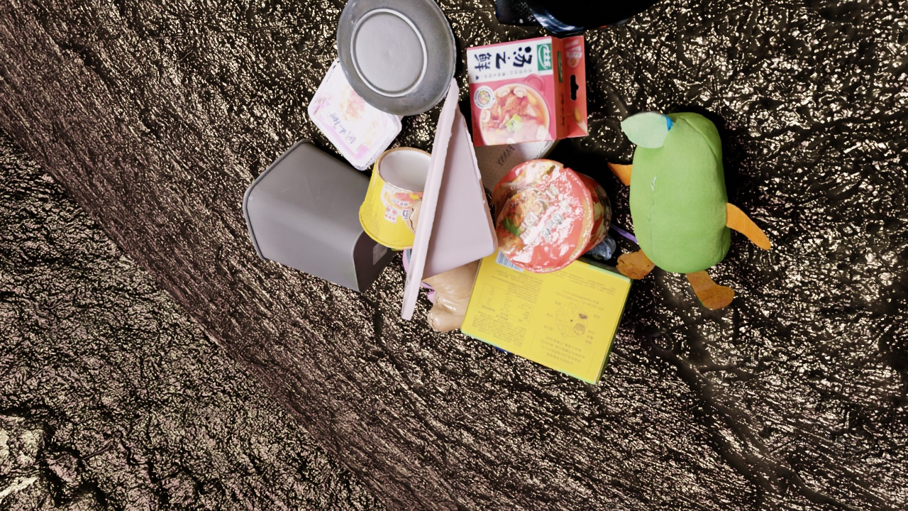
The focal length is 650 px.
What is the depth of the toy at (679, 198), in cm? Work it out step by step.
Endpoints: (703, 115), (703, 305)
Actual size ~ 21.5 cm
Size in pixels = 305 - 115 = 190 px
Distance from the camera = focal length * actual size / size in pixels = 650 * 21.5 / 190 = 73.6 cm
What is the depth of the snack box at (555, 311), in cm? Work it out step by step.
Endpoints: (474, 283), (615, 331)
Actual size ~ 21.3 cm
Size in pixels = sqrt((615 - 474)**2 + (331 - 283)**2) = 149 px
Distance from the camera = focal length * actual size / size in pixels = 650 * 21.3 / 149 = 92.9 cm
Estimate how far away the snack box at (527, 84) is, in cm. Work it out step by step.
Endpoints: (469, 90), (586, 90)
Actual size ~ 13.3 cm
Size in pixels = 586 - 469 = 117 px
Distance from the camera = focal length * actual size / size in pixels = 650 * 13.3 / 117 = 73.9 cm
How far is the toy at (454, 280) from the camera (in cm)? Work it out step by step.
Endpoints: (420, 200), (447, 332)
Actual size ~ 20.9 cm
Size in pixels = sqrt((447 - 420)**2 + (332 - 200)**2) = 135 px
Distance from the camera = focal length * actual size / size in pixels = 650 * 20.9 / 135 = 100.6 cm
